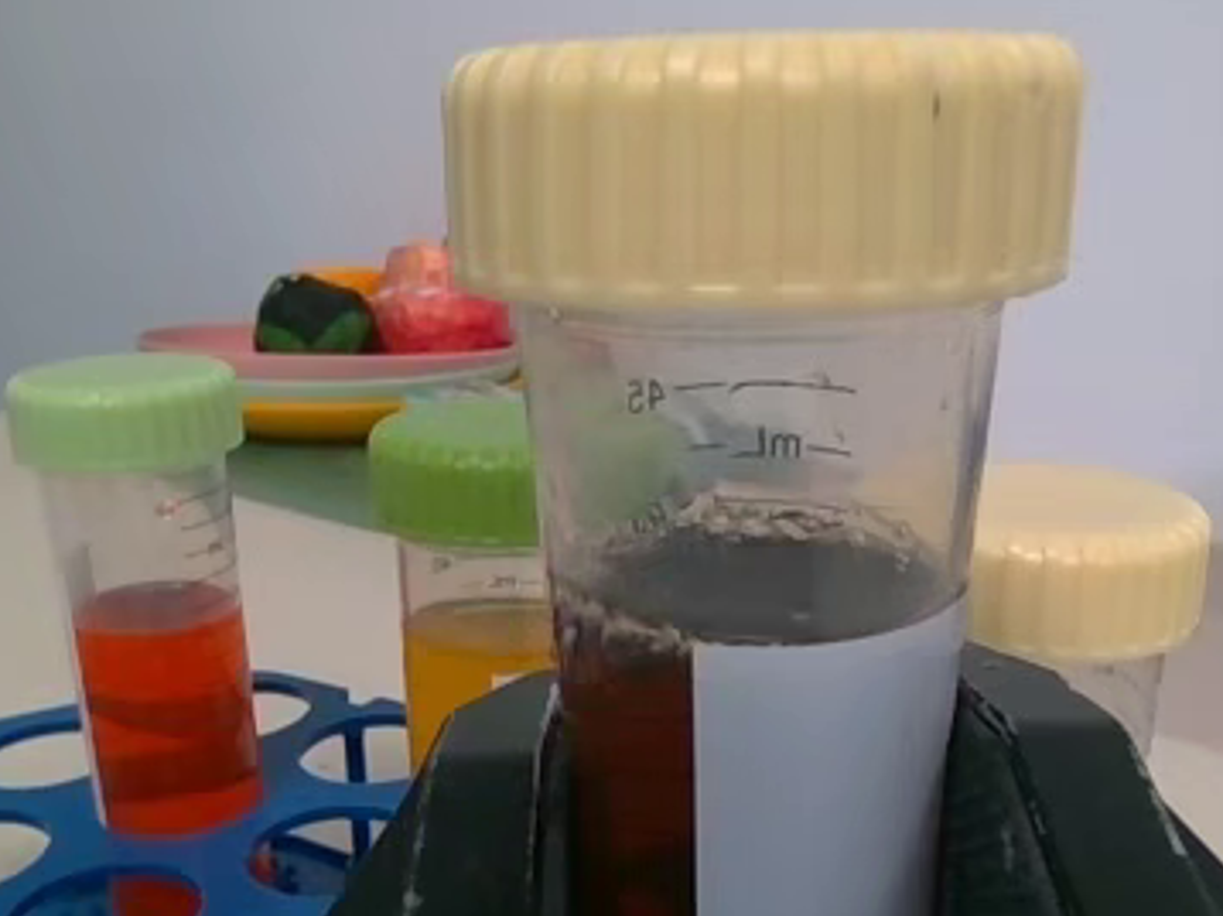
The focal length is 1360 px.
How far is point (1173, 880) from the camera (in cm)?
6.5
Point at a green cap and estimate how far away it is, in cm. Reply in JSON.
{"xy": [97, 415], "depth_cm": 20.3}
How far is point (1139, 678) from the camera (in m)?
0.139
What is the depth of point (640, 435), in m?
0.071
